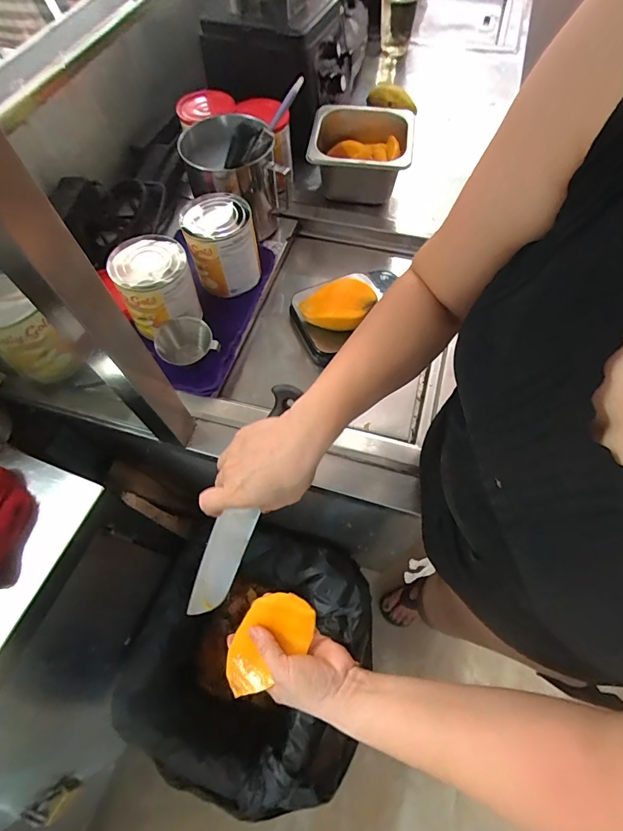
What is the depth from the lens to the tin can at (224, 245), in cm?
60.7
